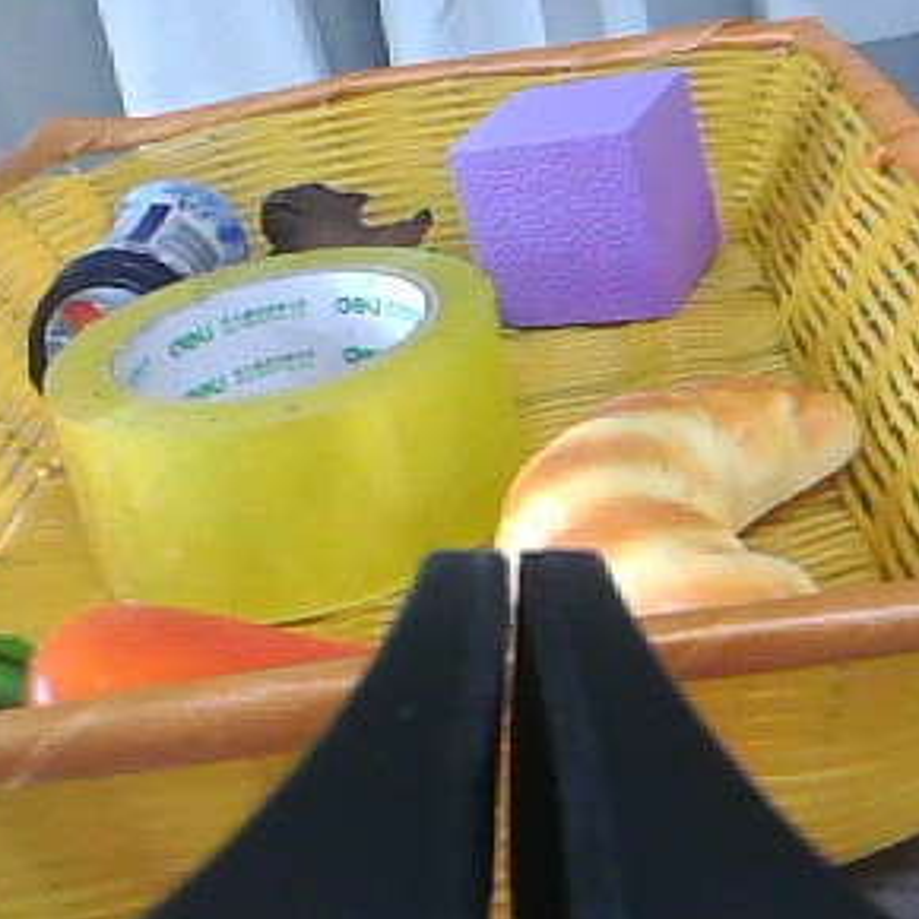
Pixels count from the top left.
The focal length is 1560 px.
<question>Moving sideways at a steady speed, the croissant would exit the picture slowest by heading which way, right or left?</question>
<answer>left</answer>
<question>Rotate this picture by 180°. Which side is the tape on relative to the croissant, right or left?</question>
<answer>right</answer>
